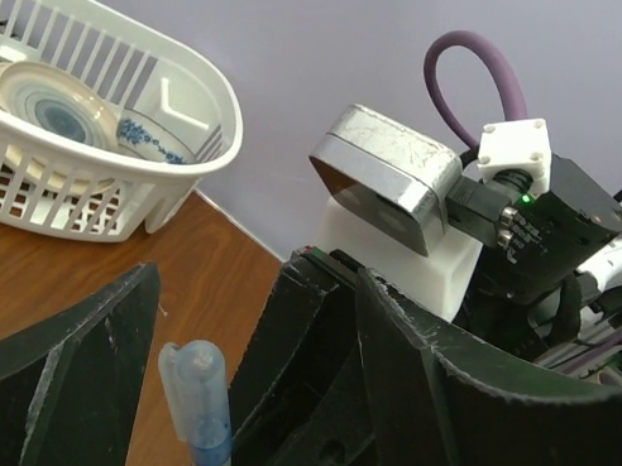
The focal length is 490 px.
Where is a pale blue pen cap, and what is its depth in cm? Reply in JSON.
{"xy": [194, 369], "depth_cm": 10.9}
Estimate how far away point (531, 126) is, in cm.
15.1
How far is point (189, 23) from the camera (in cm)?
74.8
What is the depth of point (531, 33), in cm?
59.5
